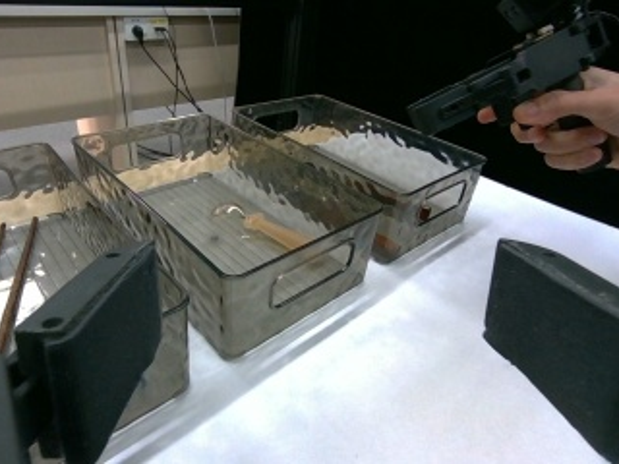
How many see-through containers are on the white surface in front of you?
There are three see-through containers.

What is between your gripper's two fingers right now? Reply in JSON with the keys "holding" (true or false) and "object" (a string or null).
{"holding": false, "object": null}

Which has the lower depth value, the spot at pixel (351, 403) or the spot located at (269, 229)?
the spot at pixel (351, 403)

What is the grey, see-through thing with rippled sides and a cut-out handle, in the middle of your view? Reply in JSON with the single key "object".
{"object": "plastic storage bin"}

